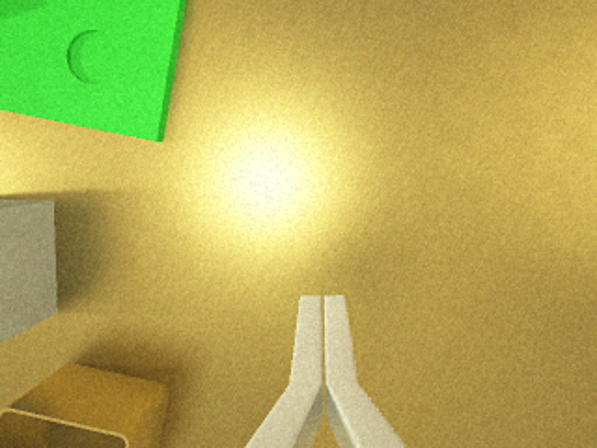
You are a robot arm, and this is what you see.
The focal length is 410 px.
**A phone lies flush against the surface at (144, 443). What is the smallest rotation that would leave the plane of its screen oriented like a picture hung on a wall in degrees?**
0°

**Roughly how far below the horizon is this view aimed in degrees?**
79°

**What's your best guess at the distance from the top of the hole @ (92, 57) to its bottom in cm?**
0.3 centimetres

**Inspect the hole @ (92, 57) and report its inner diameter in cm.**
3.1 centimetres

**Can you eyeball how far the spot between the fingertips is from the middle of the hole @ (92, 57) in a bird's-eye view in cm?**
17.6 centimetres

